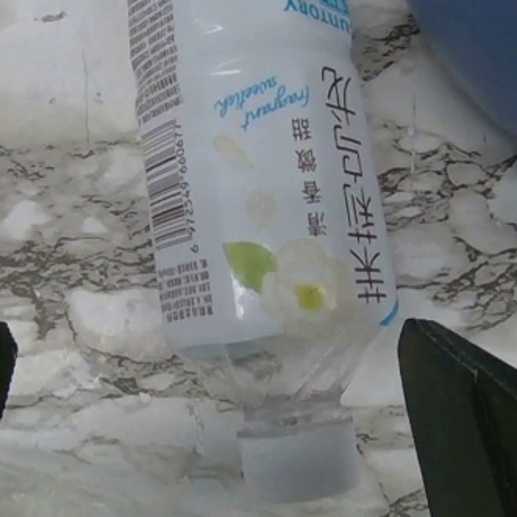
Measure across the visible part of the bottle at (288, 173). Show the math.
Physical size ≈ 5.8 cm
Endpoints: (148, 192), (373, 163)
Size in pixels = sqrt((373 - 148)^2 + (192 - 163)^2) = 227 px
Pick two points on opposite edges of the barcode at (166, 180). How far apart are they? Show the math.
Physical size ≈ 3.1 cm
Endpoints: (160, 125), (174, 245)
Size in pixels = sqrt((174 - 160)^2 + (245 - 125)^2) = 121 px
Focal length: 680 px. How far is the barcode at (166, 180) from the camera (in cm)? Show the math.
Distance = focal length * physical size / size in pixels = 680 * 3.1 / 121 = 17.4 cm
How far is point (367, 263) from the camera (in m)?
0.16
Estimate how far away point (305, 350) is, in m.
0.16
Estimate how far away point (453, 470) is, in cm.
11.7
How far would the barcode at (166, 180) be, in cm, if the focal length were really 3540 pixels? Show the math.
Distance = focal length * physical size / size in pixels = 3540 * 3.1 / 121 = 90.7 cm
